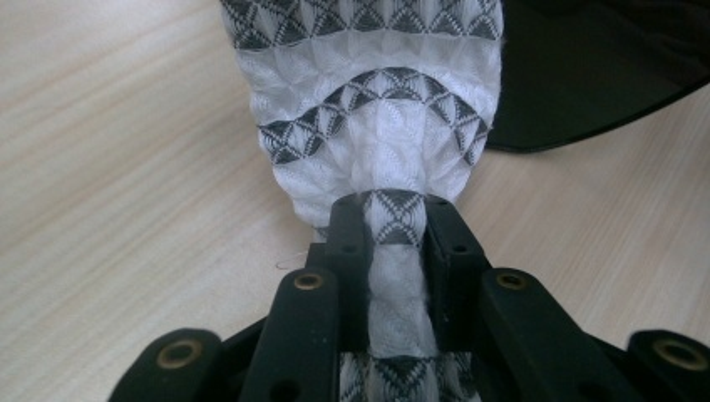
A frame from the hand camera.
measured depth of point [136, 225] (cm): 14
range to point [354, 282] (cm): 7
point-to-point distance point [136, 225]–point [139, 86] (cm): 6
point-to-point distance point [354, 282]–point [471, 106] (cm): 6
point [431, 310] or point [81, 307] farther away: point [81, 307]
